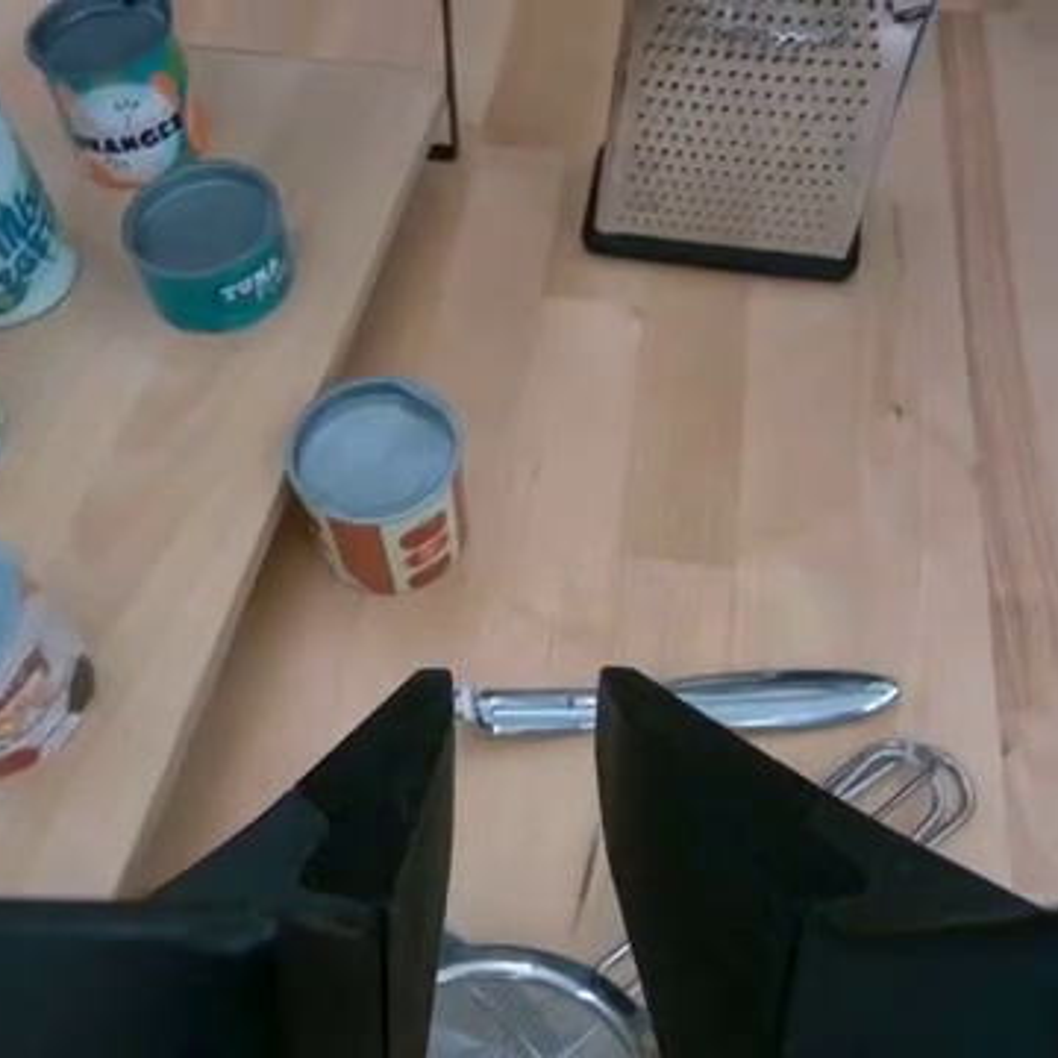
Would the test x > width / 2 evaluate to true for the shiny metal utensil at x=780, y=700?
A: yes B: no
A: yes
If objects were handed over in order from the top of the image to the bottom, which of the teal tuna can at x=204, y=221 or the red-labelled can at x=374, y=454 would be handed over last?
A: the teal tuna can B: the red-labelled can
B: the red-labelled can
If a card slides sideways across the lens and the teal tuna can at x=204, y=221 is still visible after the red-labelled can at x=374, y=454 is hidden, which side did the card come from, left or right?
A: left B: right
B: right
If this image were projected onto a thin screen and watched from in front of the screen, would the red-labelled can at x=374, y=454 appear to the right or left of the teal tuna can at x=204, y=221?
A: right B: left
A: right
